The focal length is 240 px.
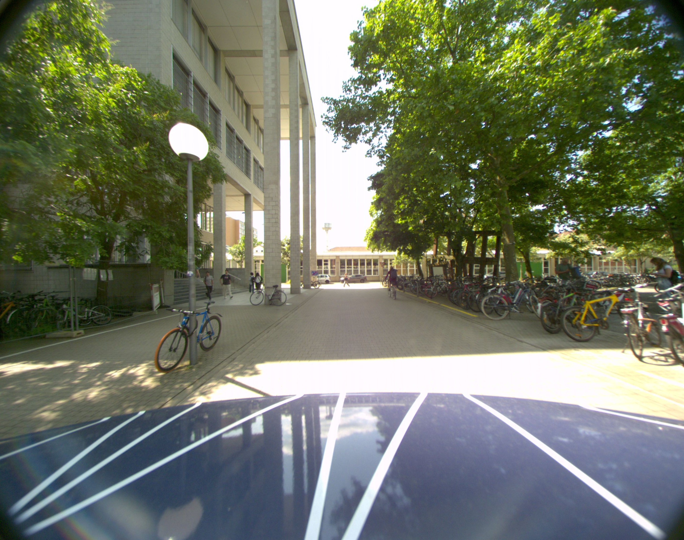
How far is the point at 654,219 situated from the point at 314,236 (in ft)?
102

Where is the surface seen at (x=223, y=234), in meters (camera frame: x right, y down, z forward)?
(-8.48, -2.69, 16.97)

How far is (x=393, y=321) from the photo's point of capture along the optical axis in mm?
8064

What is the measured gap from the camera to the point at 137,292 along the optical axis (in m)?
11.3

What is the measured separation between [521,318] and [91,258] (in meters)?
11.2

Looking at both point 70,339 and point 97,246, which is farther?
point 70,339

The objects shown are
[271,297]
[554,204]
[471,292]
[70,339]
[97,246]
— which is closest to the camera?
[97,246]

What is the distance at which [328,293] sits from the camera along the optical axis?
59.3 feet

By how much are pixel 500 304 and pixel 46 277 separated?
748 inches

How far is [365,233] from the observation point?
86.3 feet

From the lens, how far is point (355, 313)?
32.2ft

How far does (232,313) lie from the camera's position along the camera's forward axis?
32.1 feet

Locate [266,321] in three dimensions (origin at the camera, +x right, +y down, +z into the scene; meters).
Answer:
(-2.63, 1.67, 8.20)

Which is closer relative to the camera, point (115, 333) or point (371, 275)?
point (115, 333)

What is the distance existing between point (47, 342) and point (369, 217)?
24.2 m

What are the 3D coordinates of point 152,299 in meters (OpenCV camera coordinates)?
(-7.36, 1.05, 9.27)

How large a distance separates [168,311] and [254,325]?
20.2 feet

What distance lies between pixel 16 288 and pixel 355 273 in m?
36.6

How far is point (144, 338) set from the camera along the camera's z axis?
6.03 m

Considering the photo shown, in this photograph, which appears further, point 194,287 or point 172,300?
point 194,287

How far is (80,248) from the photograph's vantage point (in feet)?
15.2

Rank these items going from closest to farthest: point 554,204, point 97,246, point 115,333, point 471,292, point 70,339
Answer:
1. point 97,246
2. point 70,339
3. point 115,333
4. point 471,292
5. point 554,204

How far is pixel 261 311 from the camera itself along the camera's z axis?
9.94 metres
